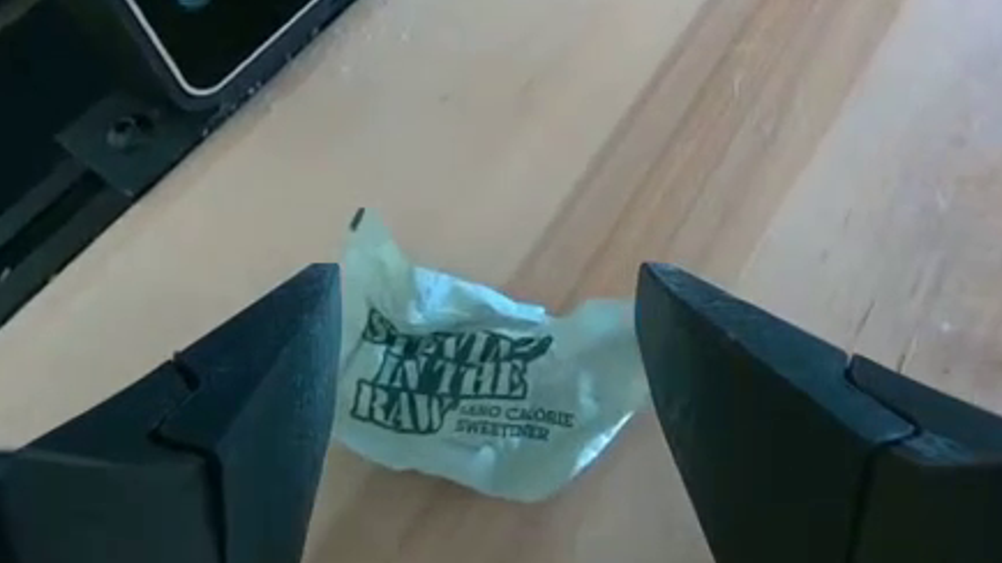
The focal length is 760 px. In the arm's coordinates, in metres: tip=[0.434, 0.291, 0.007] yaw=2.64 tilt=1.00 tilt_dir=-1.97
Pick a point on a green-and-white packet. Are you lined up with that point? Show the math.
Green-and-white packet: at (474, 381)
Going straight down, the gripper lands at: (510, 324)
Error right in the image ≈ -0.005 m
Error up in the image ≈ -0.009 m
Image right, in the arm's axes = (cos(yaw), sin(yaw)) = (cos(2.64), sin(2.64)) = (-0.877, 0.481)
Image up, in the arm's axes = (-sin(yaw), cos(yaw)) = (-0.481, -0.877)
Move = error right × image right + error up × image up = -0.005 × (-0.877, 0.481) + (-0.009) × (-0.481, -0.877) = (0.009, 0.005) m
Goal = tip + move = (0.434, 0.291) + (0.009, 0.005) = (0.443, 0.296) m
Length of the move = √(0.009² + 0.005²) = 0.010 m
Lined up (within 0.02 m)? 0.010 < 0.02, so yes
